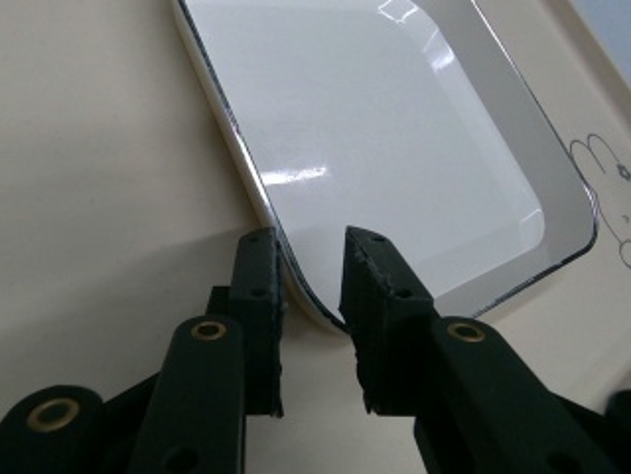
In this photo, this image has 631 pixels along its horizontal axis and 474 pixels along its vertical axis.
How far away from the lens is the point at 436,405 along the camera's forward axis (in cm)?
7.1

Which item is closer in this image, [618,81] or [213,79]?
[213,79]

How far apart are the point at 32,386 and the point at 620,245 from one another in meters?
0.258

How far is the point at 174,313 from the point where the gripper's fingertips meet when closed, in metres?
0.038

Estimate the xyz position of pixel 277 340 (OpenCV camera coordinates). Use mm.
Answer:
(-7, 19, 79)

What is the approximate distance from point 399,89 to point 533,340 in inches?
4.59

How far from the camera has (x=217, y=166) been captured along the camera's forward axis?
13.3cm

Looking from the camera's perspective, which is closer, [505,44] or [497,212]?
[497,212]

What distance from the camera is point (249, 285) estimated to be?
77 mm

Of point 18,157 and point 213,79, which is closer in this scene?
point 18,157

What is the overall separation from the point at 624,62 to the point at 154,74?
362 mm

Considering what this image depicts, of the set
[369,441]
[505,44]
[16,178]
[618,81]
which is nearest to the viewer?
[16,178]

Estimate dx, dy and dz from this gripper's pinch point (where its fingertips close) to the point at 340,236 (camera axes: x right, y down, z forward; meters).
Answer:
(0.010, -0.008, 0.033)

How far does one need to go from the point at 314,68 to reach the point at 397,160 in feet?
0.163

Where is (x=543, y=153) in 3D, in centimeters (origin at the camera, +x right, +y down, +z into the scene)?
(10.2, -3.8, 20.3)

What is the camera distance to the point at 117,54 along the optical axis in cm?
13.1

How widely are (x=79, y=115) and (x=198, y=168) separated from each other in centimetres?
3.7

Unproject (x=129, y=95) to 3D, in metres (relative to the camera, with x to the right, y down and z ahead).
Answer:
(-0.058, -0.044, 0.127)

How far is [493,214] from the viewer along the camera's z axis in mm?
190

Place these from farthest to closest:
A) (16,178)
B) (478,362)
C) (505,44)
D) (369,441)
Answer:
(505,44) → (369,441) → (16,178) → (478,362)

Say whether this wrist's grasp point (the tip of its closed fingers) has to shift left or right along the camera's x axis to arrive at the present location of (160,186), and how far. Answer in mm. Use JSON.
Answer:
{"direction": "left", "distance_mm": 44}

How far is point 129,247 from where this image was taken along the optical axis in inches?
4.35

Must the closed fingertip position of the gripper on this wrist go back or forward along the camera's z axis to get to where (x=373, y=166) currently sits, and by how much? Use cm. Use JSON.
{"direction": "forward", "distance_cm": 5.3}

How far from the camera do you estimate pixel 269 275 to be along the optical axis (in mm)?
80

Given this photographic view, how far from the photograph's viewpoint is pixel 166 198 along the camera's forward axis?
0.397ft

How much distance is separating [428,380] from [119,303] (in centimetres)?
7.5

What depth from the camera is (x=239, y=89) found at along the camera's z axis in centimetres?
15.0
